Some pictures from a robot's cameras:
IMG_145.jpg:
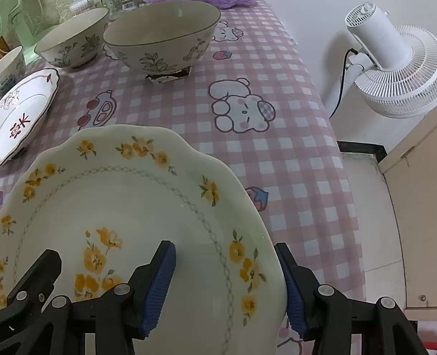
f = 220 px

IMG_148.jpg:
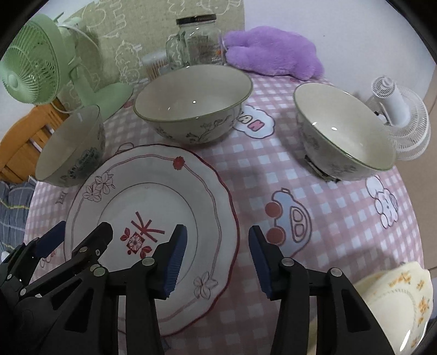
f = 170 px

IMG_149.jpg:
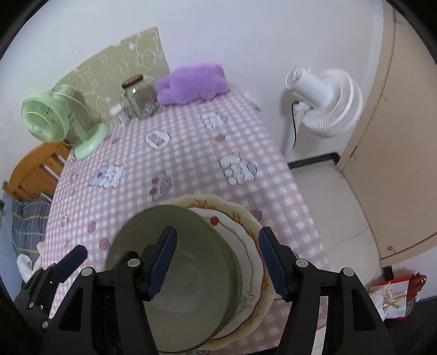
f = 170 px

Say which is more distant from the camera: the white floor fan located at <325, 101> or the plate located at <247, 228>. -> The more distant is the white floor fan.
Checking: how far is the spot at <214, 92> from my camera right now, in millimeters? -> Somewhere near 459 millimeters.
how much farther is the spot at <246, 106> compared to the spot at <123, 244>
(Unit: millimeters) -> Around 297 millimeters deeper.
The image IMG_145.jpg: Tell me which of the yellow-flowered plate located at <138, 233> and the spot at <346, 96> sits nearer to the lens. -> The closer one is the yellow-flowered plate located at <138, 233>.
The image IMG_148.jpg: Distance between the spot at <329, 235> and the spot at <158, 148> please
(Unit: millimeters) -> About 192 millimeters.
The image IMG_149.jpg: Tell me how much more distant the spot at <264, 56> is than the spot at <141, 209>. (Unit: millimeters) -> Just about 154 millimeters.
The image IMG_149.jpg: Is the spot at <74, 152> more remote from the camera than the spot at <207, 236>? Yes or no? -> yes
